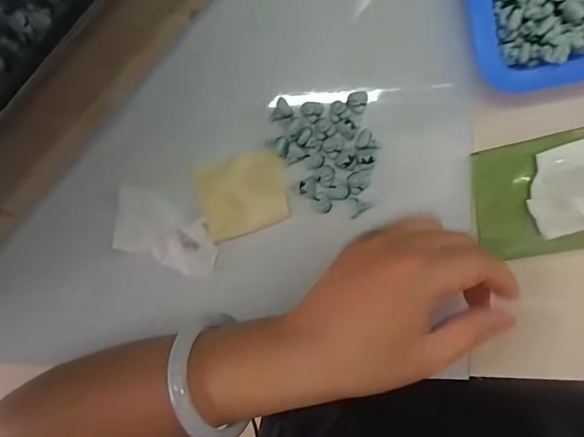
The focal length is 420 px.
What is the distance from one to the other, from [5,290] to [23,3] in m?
0.175

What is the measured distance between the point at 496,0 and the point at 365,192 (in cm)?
11.6

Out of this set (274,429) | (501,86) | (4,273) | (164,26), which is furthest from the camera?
(274,429)

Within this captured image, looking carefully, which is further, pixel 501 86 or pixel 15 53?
pixel 15 53

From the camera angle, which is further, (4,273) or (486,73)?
(4,273)

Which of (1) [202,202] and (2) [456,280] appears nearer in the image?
(2) [456,280]

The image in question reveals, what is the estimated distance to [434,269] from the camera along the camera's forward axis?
17.9 cm

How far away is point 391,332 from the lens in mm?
179

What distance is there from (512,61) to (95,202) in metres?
0.261

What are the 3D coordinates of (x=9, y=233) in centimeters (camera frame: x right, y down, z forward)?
(-19.3, 1.0, 28.6)

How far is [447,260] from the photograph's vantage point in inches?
7.09

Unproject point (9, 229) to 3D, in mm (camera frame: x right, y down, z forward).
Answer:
(-191, 8, 284)

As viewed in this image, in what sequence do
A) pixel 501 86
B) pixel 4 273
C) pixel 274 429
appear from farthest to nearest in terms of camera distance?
pixel 274 429 > pixel 4 273 > pixel 501 86

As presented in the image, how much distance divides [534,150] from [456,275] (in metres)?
0.098

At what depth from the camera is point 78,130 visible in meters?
0.300

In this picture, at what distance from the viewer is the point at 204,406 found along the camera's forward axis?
0.661 feet

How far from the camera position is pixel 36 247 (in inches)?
10.29

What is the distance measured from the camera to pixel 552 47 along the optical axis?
0.666ft

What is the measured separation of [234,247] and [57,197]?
0.376ft

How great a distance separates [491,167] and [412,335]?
11.1cm

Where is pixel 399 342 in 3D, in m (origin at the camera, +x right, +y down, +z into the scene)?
(0.047, 0.054, 0.181)

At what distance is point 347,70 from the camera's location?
272 millimetres

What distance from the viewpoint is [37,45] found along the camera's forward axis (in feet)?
0.729
